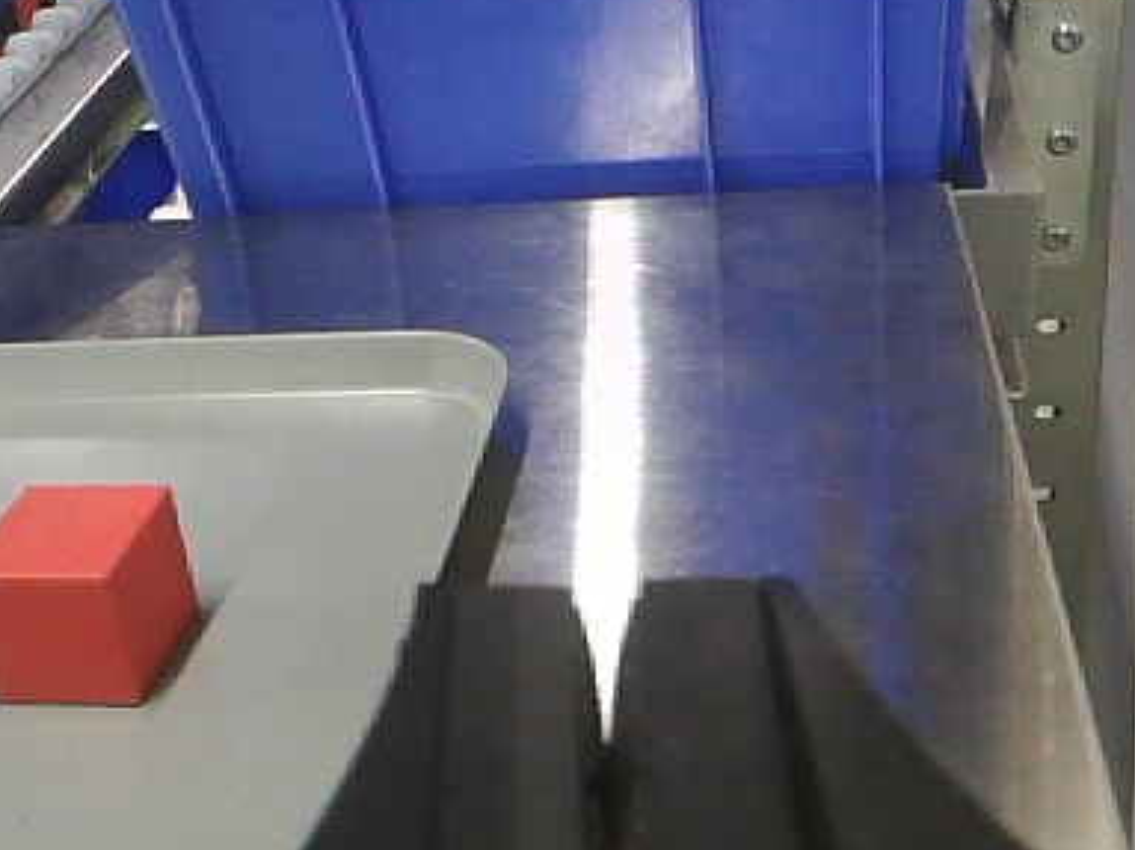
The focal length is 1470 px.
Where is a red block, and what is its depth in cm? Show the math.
Pixel: (75, 587)
Endpoints: (75, 487), (75, 703)
Span in the image = 703 − 487 = 216 px
Physical span ≈ 4.8 cm
Distance from the camera = focal length × physical span ÷ span in the image = 1470 × 4.8 ÷ 216 = 32.7 cm
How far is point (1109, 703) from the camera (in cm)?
92.7
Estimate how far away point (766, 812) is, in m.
0.09
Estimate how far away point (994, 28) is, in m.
0.68
